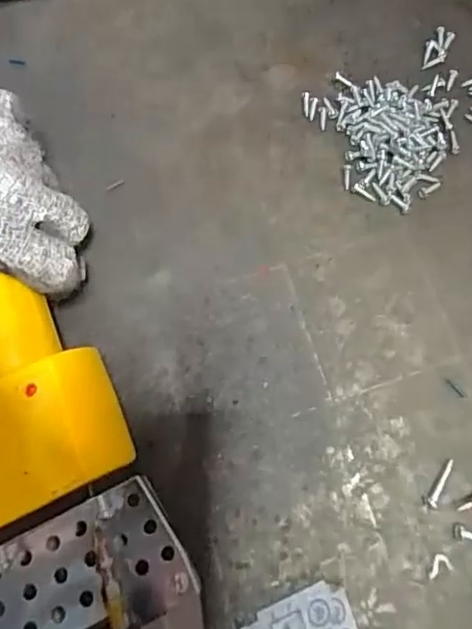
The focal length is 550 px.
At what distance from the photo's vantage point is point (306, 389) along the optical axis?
0.267 m

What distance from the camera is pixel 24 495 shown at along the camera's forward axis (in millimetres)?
213

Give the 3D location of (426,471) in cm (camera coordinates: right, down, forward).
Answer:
(8.5, 6.3, 25.9)

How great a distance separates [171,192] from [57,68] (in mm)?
105

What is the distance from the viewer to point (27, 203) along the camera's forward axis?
22.7 centimetres

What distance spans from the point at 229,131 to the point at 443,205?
0.399 ft

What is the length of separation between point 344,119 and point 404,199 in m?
0.056

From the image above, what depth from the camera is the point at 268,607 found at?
250mm

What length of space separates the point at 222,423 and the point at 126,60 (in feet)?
0.675

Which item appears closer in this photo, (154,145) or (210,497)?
(210,497)

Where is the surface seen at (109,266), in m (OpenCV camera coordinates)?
(-0.062, -0.029, 0.278)

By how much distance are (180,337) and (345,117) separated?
0.485 ft

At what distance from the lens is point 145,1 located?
0.306 meters

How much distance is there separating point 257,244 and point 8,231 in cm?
11.9

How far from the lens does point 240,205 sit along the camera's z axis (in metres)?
0.285

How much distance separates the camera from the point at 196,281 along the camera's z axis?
10.88 inches

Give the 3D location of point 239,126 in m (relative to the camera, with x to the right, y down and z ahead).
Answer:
(0.002, -0.107, 0.289)

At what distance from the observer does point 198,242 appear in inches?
11.07

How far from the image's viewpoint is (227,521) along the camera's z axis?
25.7cm
